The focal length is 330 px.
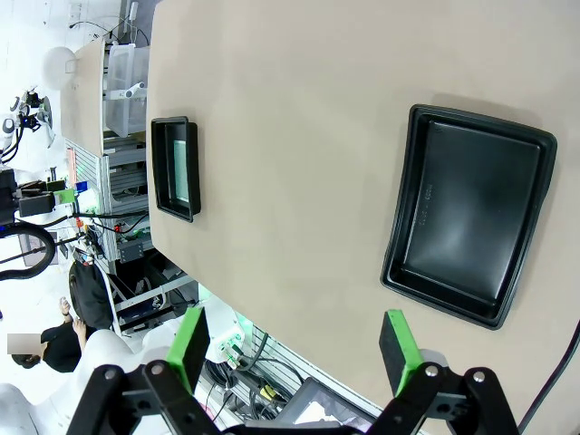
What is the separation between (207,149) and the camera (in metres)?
0.534

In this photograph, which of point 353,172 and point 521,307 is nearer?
point 521,307

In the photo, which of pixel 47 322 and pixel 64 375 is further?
pixel 47 322

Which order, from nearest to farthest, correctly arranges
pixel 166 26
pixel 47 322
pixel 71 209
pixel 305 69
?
pixel 305 69, pixel 166 26, pixel 71 209, pixel 47 322

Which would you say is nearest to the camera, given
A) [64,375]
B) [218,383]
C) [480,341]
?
[480,341]

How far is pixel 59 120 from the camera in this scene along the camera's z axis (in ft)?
7.223

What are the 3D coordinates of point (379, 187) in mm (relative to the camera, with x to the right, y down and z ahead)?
(99, -44, 347)

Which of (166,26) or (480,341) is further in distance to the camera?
(166,26)

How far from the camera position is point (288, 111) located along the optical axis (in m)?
0.402

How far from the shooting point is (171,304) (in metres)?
2.688

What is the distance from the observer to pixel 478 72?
24.2 centimetres

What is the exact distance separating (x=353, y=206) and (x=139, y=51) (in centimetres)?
178.5

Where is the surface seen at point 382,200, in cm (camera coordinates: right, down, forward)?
(10.3, -2.9, 34.9)

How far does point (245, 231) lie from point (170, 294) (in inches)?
96.55

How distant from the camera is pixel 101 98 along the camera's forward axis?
1.254 m

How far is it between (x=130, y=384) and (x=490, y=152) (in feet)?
1.041

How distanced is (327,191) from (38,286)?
9.811 ft

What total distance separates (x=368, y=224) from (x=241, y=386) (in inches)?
32.23

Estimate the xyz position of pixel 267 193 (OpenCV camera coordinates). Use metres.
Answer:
(-0.031, -0.048, 0.463)

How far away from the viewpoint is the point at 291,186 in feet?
1.415

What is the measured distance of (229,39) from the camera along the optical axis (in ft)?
1.437

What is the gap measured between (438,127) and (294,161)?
0.191 m

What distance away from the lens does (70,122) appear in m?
1.709
